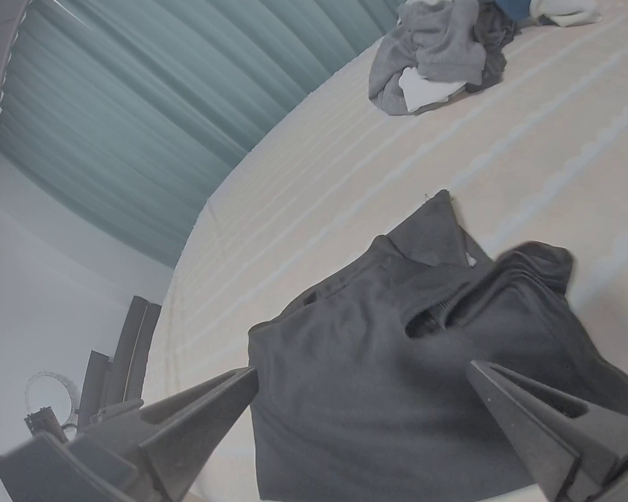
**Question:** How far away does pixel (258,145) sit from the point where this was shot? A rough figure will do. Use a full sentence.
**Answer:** The estimated depth of pixel (258,145) from the camera is 1.2 meters.

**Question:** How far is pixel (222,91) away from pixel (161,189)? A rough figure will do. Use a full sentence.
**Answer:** A string stretched from pixel (222,91) to pixel (161,189) would measure 1.0 meters.

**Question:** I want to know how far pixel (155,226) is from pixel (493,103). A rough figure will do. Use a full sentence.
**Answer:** Pixel (493,103) lies at a distance from pixel (155,226) of about 2.5 meters.

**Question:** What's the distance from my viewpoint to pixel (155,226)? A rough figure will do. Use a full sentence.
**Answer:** Relative to the camera, pixel (155,226) sits at a depth of 2.0 meters.

